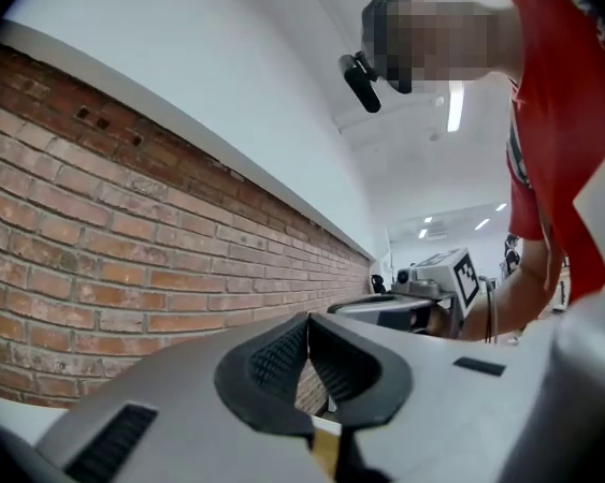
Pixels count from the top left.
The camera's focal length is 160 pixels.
> Can you estimate how far the surface at [450, 218] is from the surface at [331, 120]? A rough figure will do.
5.6 m
> distance camera the surface at [319, 152]
A rough figure will do.
1.1 m
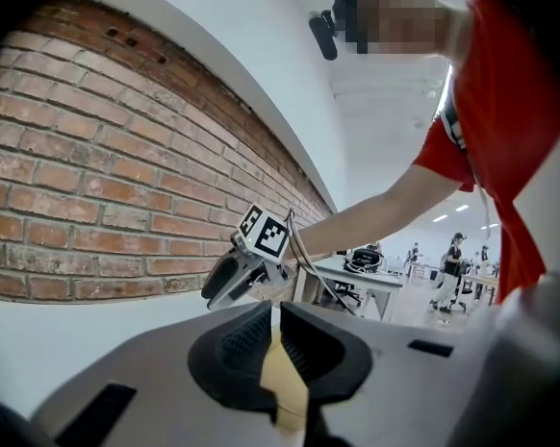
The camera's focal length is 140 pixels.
> Can you estimate how far the surface at [267, 167] is from the surface at [199, 128]? A rough figure will do.
0.4 m
> distance camera the surface at [199, 128]
A rough figure will do.
0.4 m
